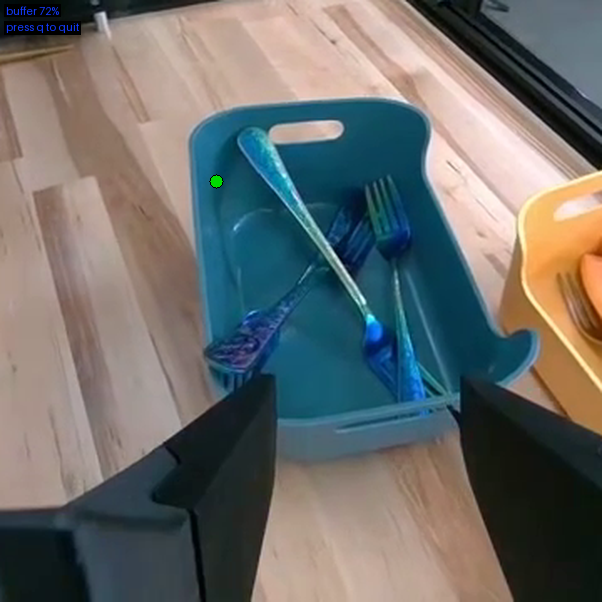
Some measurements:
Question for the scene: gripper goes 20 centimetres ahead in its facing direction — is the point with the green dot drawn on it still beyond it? Yes
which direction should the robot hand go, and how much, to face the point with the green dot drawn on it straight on 7.6 centimetres to the left, 0.7 centimetres up
